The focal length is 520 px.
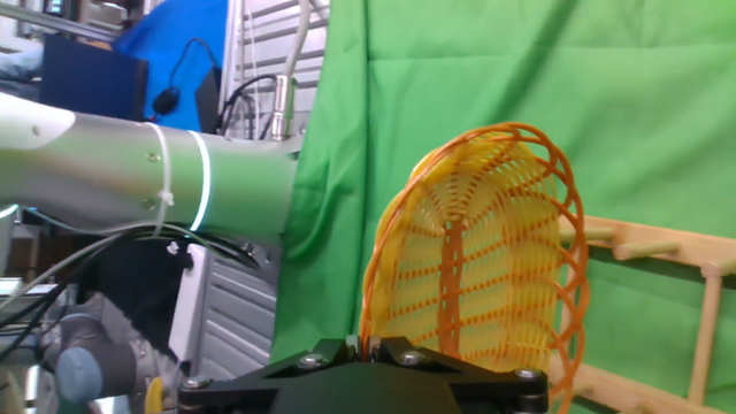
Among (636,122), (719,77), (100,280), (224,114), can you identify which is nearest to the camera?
(719,77)

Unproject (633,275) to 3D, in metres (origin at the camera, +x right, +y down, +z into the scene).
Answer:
(0.193, 0.054, 0.385)

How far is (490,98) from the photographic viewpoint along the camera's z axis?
482 mm

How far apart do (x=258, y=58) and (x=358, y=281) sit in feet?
1.328

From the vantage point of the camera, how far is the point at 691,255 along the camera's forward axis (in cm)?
34.7

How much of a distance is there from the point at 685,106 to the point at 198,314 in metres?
0.886

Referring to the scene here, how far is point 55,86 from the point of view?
3.849ft

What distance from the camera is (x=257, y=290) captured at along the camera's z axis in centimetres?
77.1

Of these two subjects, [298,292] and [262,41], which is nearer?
[298,292]

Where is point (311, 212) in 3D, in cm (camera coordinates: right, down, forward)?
(-7.1, 1.2, 61.0)

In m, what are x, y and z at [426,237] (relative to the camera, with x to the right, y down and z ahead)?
(0.025, 0.016, 0.235)

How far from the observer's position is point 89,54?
3.997 feet

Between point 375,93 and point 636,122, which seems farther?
point 375,93

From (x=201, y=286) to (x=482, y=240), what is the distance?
776 millimetres

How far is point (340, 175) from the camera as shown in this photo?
589 mm

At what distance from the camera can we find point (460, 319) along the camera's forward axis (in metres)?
0.248

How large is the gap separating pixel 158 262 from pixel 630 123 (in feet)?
3.471

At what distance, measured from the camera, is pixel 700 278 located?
1.157 feet

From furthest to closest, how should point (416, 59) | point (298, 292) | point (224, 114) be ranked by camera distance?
point (224, 114) > point (298, 292) > point (416, 59)

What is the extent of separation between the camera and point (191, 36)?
3.598ft

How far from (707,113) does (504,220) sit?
20.9 cm

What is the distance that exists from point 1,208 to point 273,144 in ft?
0.923

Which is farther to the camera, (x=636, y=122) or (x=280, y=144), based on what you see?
(x=280, y=144)
